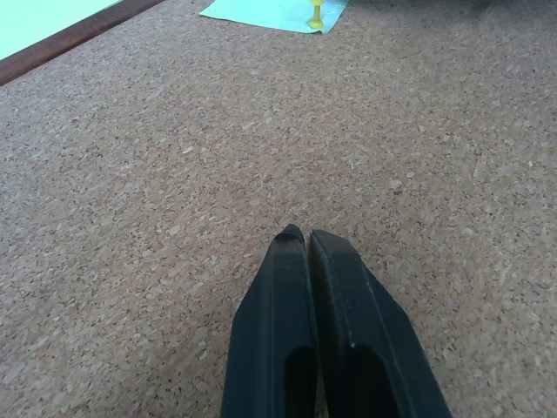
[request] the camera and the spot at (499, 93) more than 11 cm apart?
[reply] Yes.
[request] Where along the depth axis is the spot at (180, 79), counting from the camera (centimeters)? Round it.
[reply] 16 cm.
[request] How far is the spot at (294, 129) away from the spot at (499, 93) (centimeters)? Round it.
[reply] 9 cm.
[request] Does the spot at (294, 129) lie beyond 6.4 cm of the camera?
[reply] Yes.
